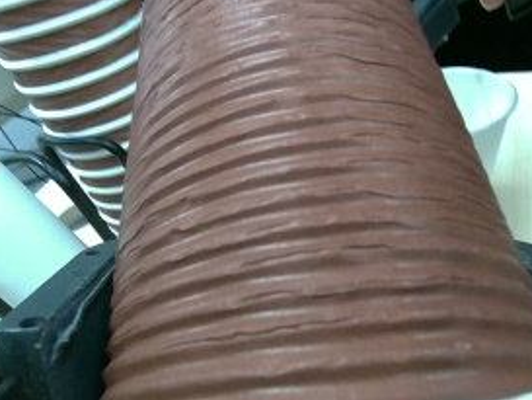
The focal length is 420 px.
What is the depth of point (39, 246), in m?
0.209
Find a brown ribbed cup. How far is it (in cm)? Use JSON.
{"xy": [326, 301], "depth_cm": 5.1}
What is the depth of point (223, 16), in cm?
7.2
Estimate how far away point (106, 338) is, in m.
0.075
